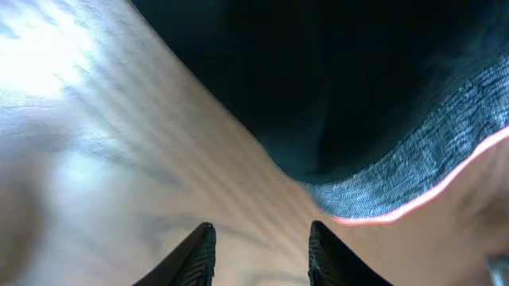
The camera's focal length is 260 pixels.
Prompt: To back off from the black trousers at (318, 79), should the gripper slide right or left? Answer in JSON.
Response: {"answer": "left"}

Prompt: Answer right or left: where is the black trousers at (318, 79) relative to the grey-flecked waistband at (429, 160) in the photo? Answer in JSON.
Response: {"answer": "left"}

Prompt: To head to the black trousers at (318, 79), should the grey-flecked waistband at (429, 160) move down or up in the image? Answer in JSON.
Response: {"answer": "up"}

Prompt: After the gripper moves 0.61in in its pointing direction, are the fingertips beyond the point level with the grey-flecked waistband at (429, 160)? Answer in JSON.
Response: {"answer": false}

